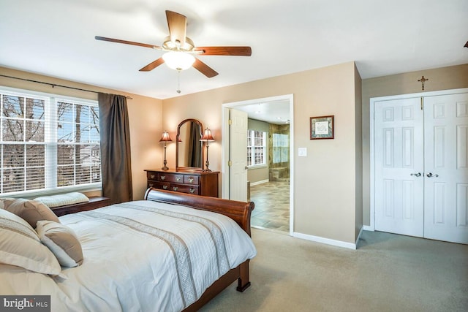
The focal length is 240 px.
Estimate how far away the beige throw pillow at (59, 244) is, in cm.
124.2
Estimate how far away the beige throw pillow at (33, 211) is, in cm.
162.3
